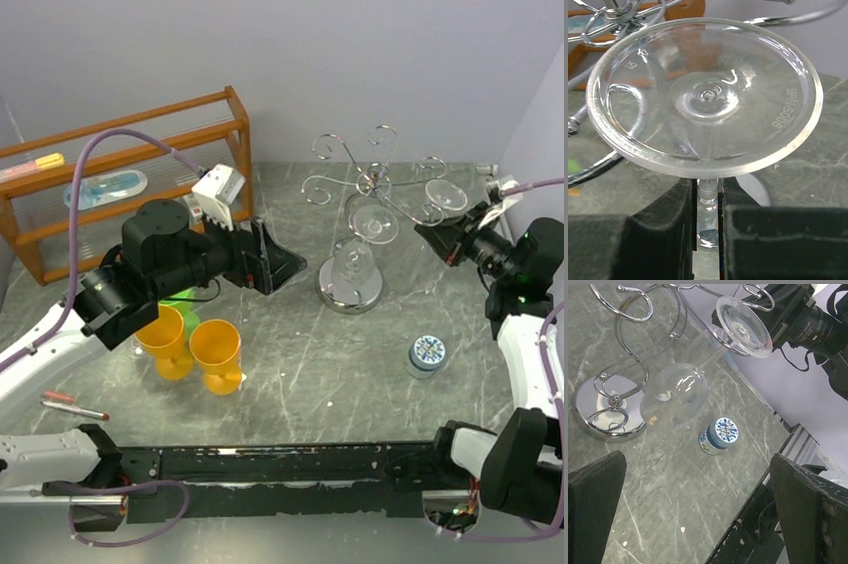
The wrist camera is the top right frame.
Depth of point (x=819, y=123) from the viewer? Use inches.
18.1 in
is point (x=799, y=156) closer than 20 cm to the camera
No
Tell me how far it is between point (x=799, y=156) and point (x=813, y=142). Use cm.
3.9 cm
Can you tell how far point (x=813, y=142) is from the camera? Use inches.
17.3 in
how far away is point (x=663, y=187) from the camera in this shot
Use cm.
46.2 cm
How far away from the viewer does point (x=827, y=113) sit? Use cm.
46.9 cm
